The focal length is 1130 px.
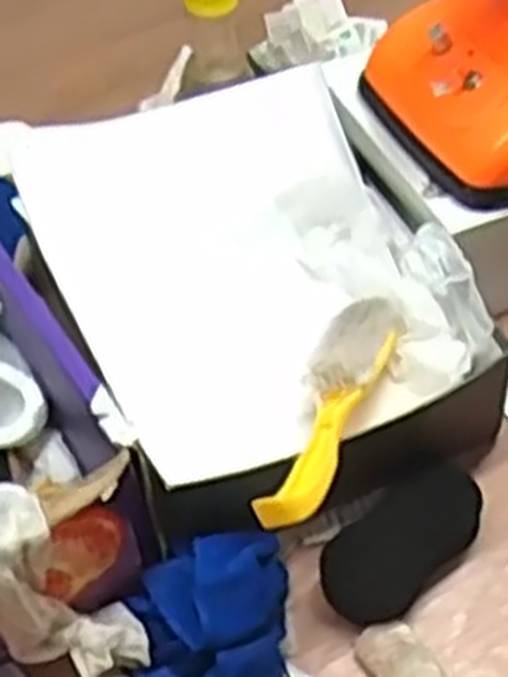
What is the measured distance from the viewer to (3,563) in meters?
0.614

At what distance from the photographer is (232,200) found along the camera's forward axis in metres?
0.875

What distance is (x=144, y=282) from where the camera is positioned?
0.851 m

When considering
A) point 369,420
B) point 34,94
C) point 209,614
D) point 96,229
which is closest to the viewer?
point 209,614

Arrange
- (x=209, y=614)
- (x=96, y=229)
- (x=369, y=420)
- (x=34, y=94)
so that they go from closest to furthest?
1. (x=209, y=614)
2. (x=369, y=420)
3. (x=96, y=229)
4. (x=34, y=94)

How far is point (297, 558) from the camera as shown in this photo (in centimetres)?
75.5

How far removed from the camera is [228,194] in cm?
87.8

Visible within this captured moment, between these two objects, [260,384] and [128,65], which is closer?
[260,384]

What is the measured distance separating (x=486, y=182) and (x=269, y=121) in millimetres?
181

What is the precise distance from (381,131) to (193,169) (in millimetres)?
146

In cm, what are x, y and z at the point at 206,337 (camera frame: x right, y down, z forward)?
(-3.4, 0.0, 82.8)

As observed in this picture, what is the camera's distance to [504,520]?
76.5 centimetres

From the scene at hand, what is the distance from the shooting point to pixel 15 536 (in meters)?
0.616

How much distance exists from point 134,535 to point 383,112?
0.387 m

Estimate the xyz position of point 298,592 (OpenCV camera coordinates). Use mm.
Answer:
(29, 168, 737)

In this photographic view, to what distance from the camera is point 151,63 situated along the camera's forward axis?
1.109 meters

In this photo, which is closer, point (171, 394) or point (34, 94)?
point (171, 394)

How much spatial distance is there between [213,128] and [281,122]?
2.05 inches

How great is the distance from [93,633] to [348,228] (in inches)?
13.73

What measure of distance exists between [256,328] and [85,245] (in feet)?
0.466

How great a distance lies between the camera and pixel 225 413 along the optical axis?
77.8 cm

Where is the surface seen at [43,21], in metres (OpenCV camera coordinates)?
(-0.197, -0.297, 1.133)

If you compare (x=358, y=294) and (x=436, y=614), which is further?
(x=358, y=294)
